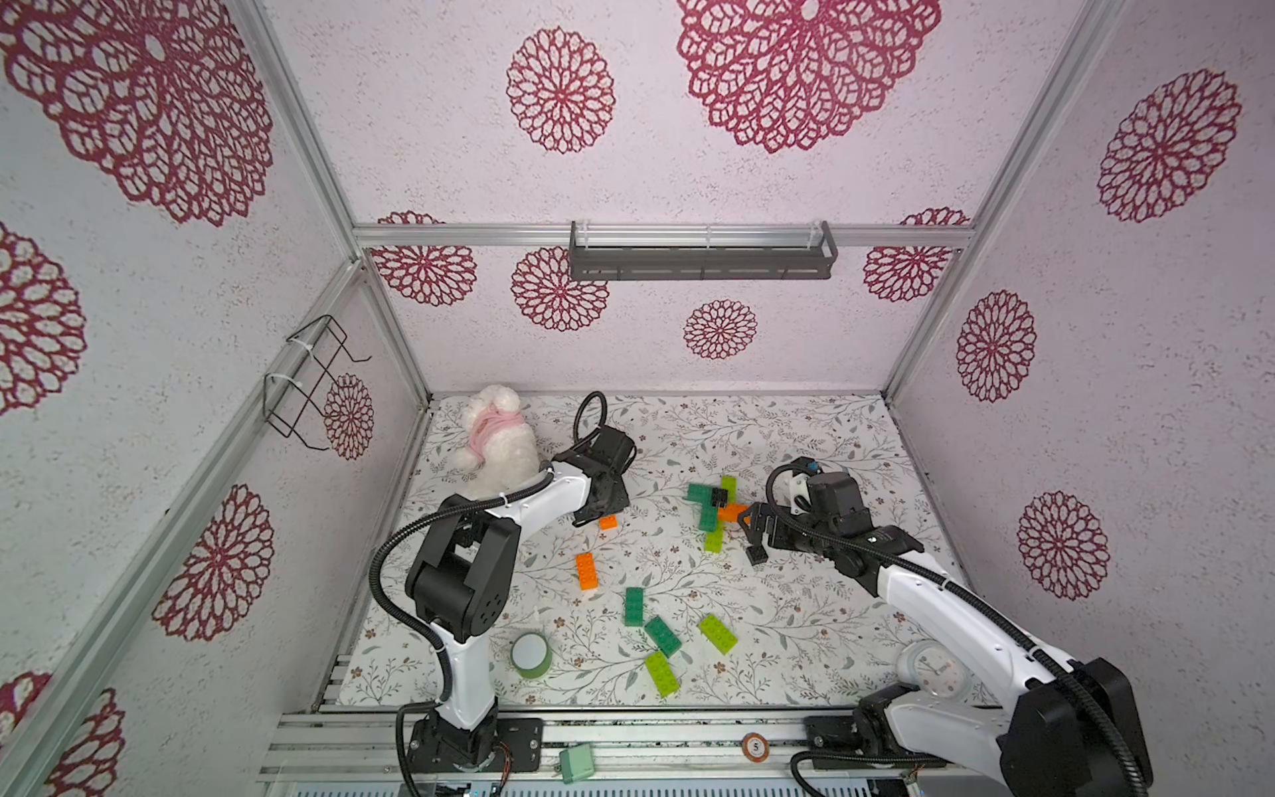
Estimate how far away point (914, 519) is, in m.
1.013
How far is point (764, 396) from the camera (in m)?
1.242
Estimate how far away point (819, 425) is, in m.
1.178
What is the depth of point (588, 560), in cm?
94.1
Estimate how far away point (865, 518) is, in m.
0.653
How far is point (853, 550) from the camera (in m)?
0.603
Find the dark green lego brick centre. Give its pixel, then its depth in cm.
(702, 494), 101.1 cm
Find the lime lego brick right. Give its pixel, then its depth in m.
(729, 483), 1.035 m
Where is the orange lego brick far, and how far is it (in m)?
(730, 513), 0.977 m
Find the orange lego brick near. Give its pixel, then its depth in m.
(586, 562), 0.937 m
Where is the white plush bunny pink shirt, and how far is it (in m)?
(499, 453), 1.033 m
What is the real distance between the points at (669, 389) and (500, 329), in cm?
44.1
